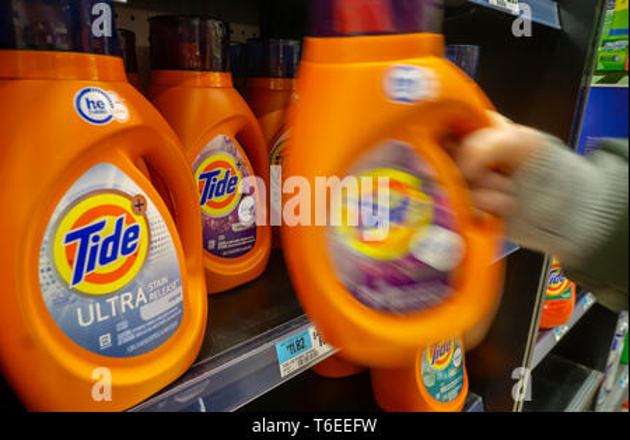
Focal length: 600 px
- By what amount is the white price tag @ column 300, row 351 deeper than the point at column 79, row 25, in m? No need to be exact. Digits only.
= 0.12
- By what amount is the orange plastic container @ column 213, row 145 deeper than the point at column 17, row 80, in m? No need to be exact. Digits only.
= 0.15
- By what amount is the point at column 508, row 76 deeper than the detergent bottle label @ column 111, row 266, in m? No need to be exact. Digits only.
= 0.35
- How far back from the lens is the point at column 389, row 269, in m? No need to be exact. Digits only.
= 0.39
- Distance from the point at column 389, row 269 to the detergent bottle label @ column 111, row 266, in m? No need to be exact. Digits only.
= 0.20
